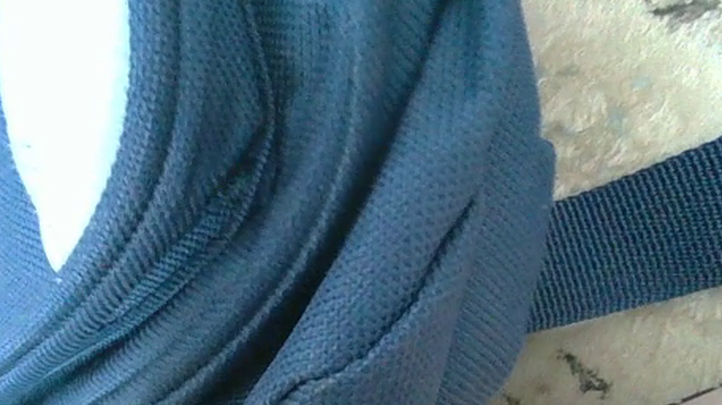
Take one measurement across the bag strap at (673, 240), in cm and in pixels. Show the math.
Physical span ≈ 2.3 cm
Edges: (653, 164), (687, 293)
Span in pixels = √((687 - 653)² + (293 - 164)²) = 133 px
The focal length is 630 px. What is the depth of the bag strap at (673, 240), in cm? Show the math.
Depth = focal length · physical span / span in pixels = 630 · 2.3 / 133 = 10.9 cm
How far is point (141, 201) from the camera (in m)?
0.079
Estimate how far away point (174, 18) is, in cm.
7.5
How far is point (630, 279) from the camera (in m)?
0.114
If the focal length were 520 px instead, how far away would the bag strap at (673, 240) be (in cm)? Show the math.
Depth = focal length · physical span / span in pixels = 520 · 2.3 / 133 = 9.0 cm
